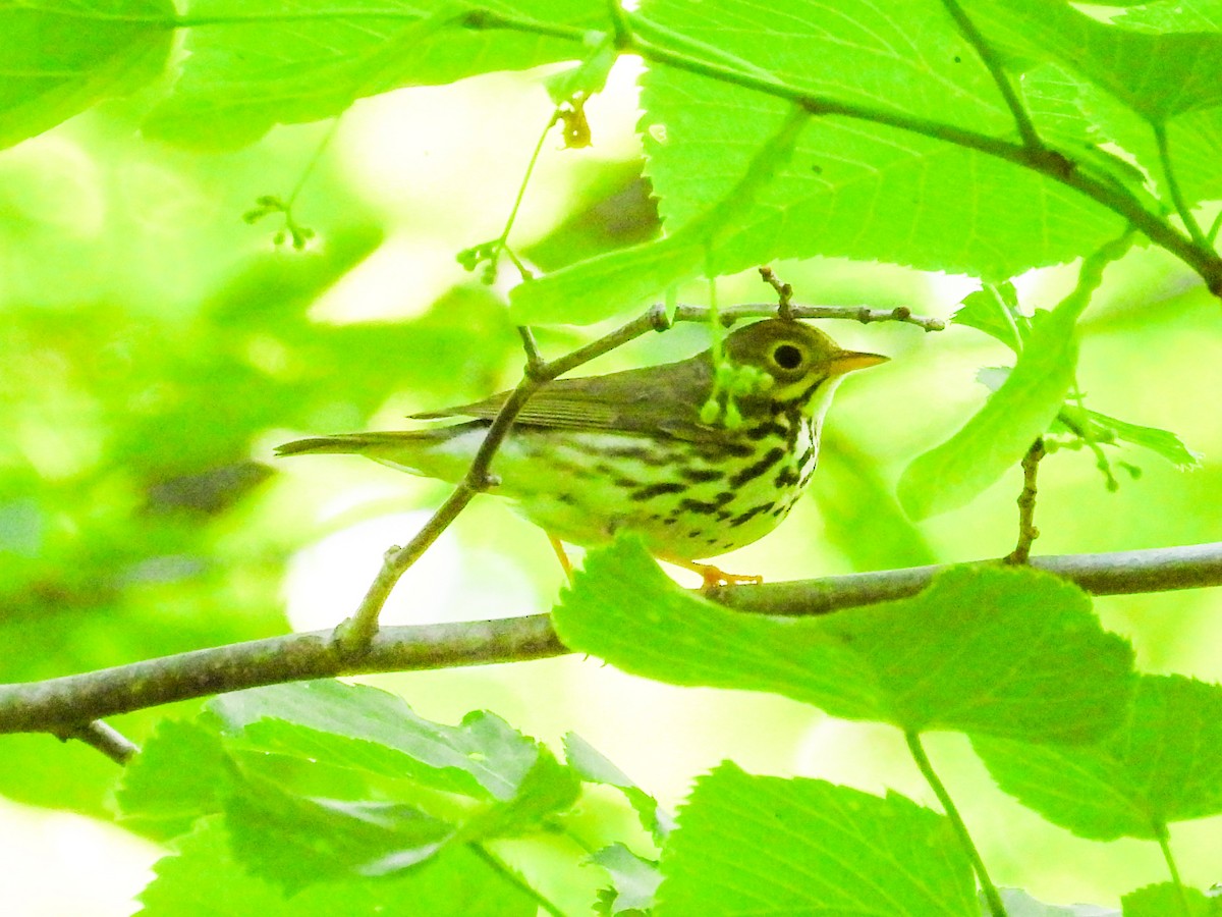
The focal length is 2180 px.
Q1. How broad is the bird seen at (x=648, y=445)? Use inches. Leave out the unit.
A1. 1.7

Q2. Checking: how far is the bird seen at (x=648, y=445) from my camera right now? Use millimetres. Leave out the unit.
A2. 477

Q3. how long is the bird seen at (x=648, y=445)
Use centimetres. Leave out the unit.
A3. 13.5

